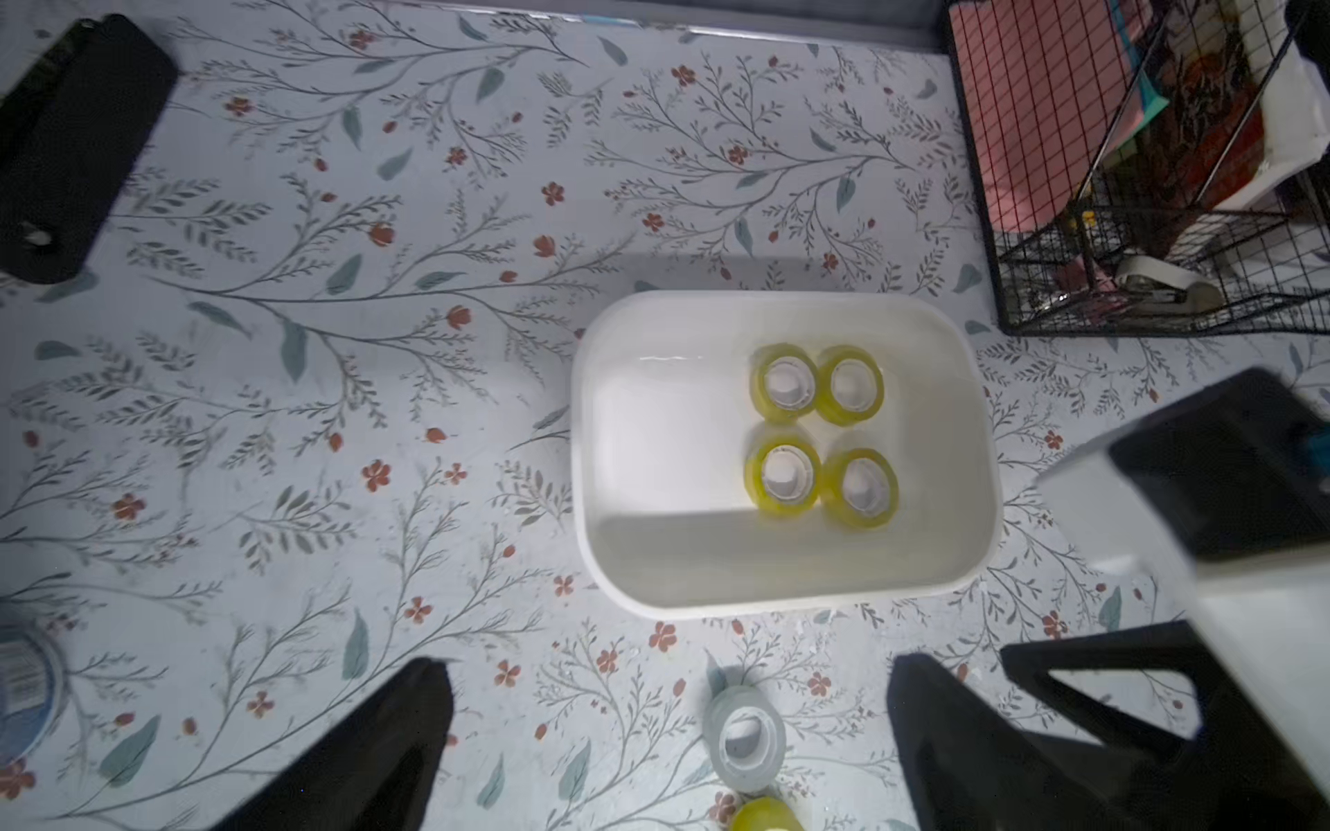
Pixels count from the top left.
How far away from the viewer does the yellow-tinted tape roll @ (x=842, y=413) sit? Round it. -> It's roughly 32 centimeters from the lens.
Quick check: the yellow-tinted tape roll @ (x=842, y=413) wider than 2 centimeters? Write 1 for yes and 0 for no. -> 1
